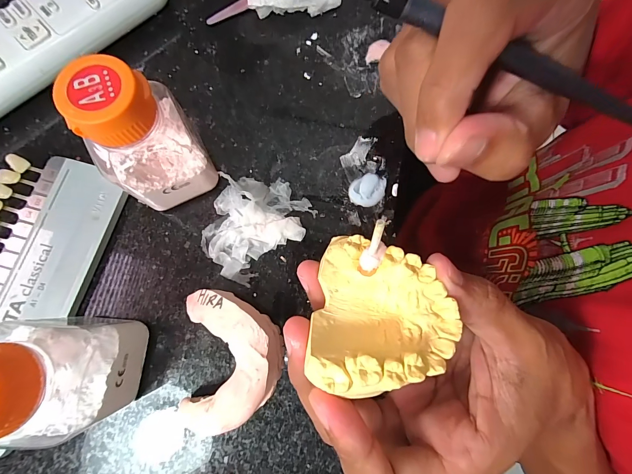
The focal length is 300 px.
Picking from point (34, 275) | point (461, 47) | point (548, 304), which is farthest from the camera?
point (548, 304)

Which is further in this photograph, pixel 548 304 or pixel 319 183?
pixel 548 304

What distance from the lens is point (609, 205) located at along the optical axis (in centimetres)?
18.3

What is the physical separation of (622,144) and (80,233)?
0.33 m

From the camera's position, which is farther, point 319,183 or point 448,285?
point 319,183

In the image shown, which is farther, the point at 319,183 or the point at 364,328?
the point at 319,183

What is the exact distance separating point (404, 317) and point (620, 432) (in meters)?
0.17

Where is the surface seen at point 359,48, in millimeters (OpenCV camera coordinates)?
(29, -126, 200)

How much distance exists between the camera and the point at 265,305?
160 mm

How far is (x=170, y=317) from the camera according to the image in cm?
15.9

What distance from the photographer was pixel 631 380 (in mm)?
154

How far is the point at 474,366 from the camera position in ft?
0.43

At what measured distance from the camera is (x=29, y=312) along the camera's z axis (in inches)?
5.92

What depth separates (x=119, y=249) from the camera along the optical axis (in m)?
0.17

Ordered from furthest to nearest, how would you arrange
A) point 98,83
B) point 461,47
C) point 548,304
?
point 548,304, point 98,83, point 461,47

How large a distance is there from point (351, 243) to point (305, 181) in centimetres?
7.2

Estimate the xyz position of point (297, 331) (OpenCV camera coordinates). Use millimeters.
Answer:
(-7, 36, 114)

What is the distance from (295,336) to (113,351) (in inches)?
3.24

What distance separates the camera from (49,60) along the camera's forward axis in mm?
172

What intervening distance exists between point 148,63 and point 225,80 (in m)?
0.05

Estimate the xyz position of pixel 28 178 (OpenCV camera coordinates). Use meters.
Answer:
(-0.161, -0.033, 0.167)

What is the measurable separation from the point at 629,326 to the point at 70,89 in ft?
0.90

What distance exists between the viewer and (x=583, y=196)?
0.20m
